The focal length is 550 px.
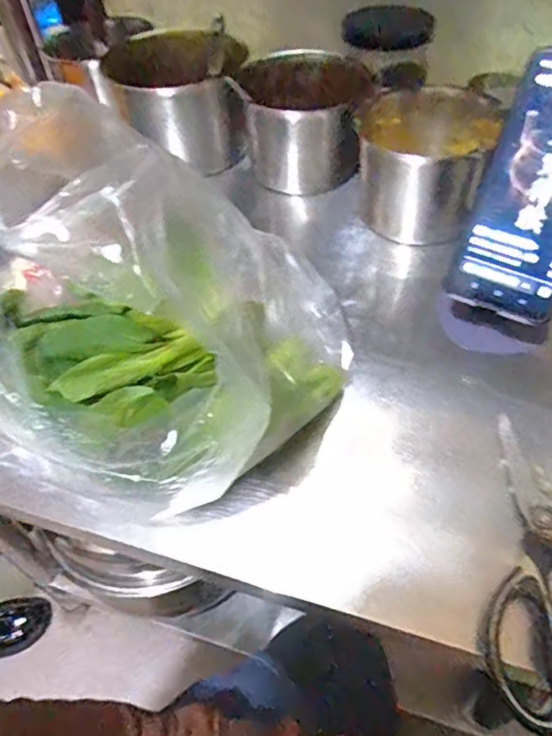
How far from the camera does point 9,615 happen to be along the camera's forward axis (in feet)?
3.56

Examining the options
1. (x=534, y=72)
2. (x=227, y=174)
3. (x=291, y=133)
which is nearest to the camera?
(x=534, y=72)

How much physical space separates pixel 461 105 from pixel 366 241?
0.15 m

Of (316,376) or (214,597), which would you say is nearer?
(316,376)

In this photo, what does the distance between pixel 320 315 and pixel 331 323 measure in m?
0.01

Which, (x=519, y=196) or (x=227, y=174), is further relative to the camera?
(x=227, y=174)

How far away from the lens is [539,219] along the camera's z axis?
0.38 m

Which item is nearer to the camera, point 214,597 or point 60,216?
point 60,216

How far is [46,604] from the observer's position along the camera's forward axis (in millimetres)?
1099

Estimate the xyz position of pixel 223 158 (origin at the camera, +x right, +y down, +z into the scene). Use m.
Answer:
(-0.061, -0.241, 0.633)

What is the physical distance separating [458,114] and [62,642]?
3.717 feet

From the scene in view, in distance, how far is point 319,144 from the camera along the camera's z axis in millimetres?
558

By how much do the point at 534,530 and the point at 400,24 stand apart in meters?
0.54

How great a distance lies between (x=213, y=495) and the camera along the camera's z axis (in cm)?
32.0

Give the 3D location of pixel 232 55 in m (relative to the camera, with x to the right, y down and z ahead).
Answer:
(-0.046, -0.332, 0.585)

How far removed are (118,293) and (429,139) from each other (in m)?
0.43

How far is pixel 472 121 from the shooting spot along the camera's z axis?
0.54 m

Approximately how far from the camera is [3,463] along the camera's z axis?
318 millimetres

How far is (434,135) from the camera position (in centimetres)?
54.2

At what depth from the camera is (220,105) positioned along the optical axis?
1.859 ft

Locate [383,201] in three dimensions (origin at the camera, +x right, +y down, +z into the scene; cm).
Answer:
(10.4, -16.2, 53.5)

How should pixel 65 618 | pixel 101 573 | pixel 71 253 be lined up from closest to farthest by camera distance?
pixel 71 253, pixel 101 573, pixel 65 618

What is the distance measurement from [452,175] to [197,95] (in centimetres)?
27.0
